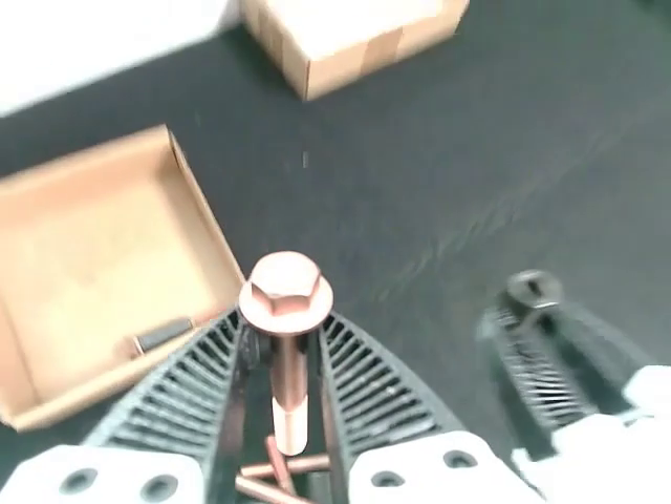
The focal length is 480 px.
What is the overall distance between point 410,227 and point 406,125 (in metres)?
0.102

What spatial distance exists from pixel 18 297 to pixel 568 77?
522mm

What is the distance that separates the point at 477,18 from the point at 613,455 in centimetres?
45.1

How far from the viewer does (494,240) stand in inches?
15.66

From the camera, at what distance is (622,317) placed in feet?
1.265

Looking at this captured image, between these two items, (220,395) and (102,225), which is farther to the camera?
(102,225)

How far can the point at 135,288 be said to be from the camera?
13.49 inches

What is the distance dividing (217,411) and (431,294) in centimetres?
30.1

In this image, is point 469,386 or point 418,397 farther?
point 469,386

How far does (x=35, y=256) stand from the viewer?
1.113 ft

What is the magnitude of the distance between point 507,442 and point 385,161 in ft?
0.777

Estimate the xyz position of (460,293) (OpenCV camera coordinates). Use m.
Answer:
(0.107, 0.039, 0.374)

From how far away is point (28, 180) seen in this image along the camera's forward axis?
1.108ft

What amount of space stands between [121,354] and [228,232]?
11.4 cm

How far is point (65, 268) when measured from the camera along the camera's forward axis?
34.0cm

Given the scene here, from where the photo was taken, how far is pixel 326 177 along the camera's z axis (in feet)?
1.310

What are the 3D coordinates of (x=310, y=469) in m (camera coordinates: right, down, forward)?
(-0.009, 0.148, 0.314)

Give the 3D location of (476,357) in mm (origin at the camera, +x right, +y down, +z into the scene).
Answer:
(113, 85, 356)

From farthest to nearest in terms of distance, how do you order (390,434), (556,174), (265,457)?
(556,174), (265,457), (390,434)

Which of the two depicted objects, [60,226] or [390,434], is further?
[60,226]

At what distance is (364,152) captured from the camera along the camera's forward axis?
1.358ft

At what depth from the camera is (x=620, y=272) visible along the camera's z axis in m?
0.402

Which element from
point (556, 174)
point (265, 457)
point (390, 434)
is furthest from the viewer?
point (556, 174)
